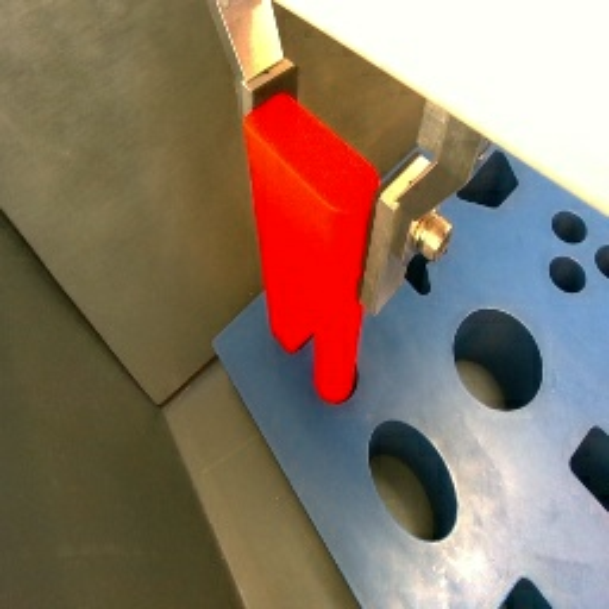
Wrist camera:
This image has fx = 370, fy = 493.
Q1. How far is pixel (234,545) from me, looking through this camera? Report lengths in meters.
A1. 0.215 m

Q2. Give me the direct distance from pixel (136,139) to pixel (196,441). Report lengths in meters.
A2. 0.146 m

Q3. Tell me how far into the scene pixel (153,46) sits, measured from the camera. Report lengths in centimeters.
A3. 22.1 cm

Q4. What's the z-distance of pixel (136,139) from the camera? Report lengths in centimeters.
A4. 22.4 cm

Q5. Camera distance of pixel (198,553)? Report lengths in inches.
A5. 7.8 in

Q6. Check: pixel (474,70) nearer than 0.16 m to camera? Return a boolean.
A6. true

